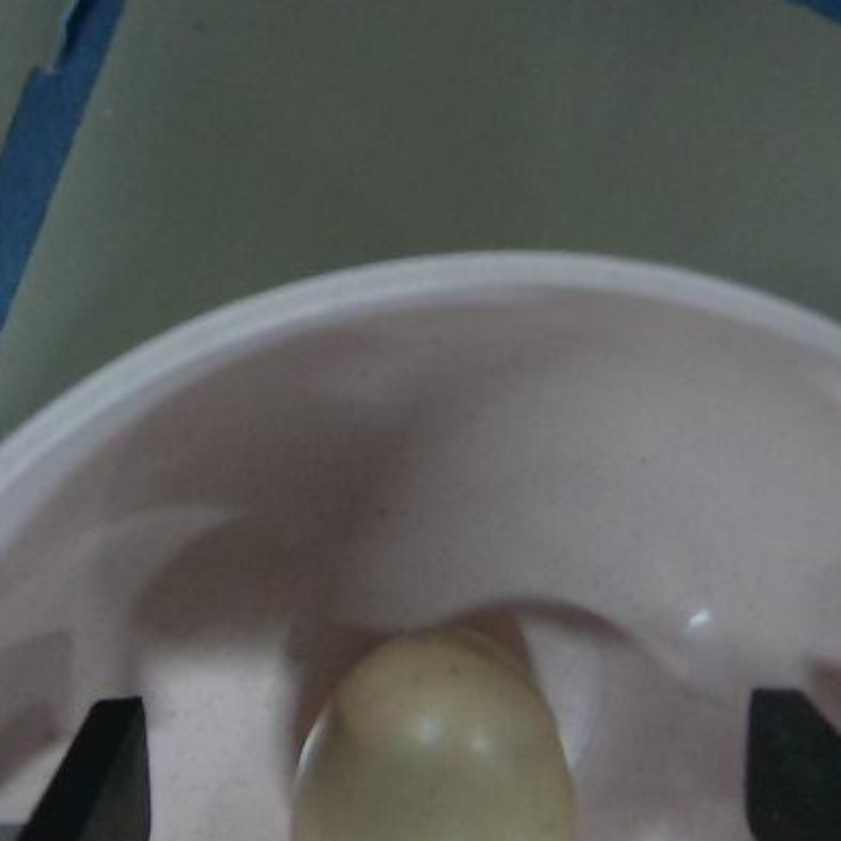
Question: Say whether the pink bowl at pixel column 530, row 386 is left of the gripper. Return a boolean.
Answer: false

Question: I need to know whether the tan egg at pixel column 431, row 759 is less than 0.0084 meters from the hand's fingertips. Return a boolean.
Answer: false

